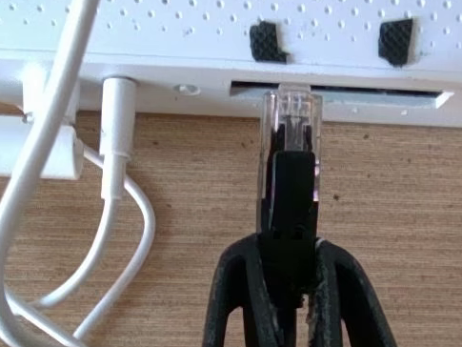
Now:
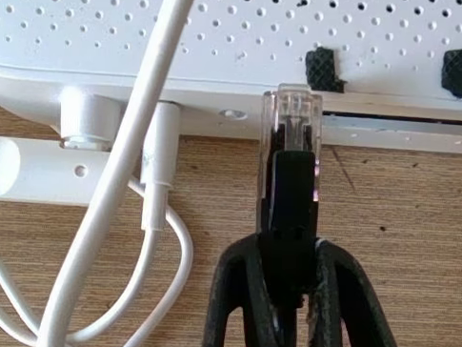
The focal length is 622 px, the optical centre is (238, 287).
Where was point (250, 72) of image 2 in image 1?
[198, 47]
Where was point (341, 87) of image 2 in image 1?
[284, 58]
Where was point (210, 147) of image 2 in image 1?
[171, 124]
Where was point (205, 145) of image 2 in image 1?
[165, 122]
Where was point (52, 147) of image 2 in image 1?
[15, 122]
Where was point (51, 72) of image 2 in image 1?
[11, 51]
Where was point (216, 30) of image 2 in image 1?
[165, 8]
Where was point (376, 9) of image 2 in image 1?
out of view
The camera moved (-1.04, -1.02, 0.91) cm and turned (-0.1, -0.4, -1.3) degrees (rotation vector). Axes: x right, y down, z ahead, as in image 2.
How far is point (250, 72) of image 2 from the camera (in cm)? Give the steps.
Match in image 1: (198, 47)
Lens distortion: small
With the camera's turn undone = (198, 47) rotated by (0.1, 0.4, 1.3) degrees = (208, 45)
Parallax in x = 208 - 250 = -42 px
Pixels from centre = 208 - 238 = -30 px
Depth = (focal length * move right - pixels from centre * move ahead) / parallax = (622 * (-1.04) - (-30) * 0.91) / (-42) = (-646.88 - (-27.3)) / (-42) = -619.58 / (-42) = 14.8 cm
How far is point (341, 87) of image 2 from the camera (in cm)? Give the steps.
Match in image 1: (284, 58)
Lens distortion: small
With the camera's turn undone = (284, 58) rotated by (0.1, 0.4, 1.3) degrees = (294, 58)
Parallax in x = 294 - 341 = -47 px
Pixels from centre = 294 - 238 = 56 px
Depth = (focal length * move right - pixels from centre * move ahead) / parallax = (622 * (-1.04) - 56 * 0.91) / (-47) = (-646.88 - 50.96) / (-47) = -697.84 / (-47) = 14.8 cm
